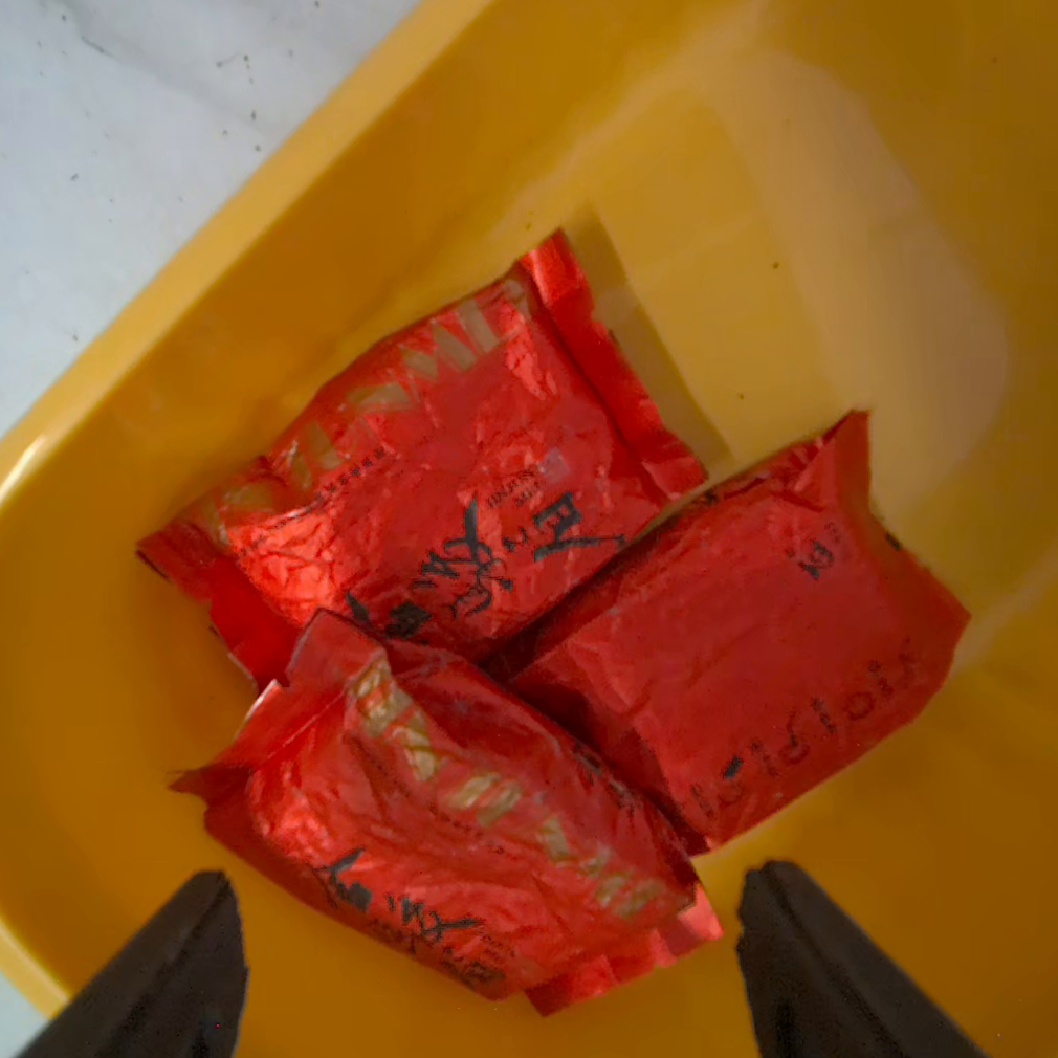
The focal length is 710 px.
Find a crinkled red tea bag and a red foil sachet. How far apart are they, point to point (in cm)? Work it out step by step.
Crinkled red tea bag: at (469, 471), depth ≈ 13.2 cm
Red foil sachet: at (748, 651), depth ≈ 13.8 cm
Difference across the image ≈ 6.3 cm
Depth difference = 13.8 − 13.2 = 0.6 cm
Straight-line distance = √(difference across the image² + depth difference²) = √(6.3² + 0.6²) = 6.3 cm
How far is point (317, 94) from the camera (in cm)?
14.5
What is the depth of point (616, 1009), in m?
0.15
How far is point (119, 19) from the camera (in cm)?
14.2
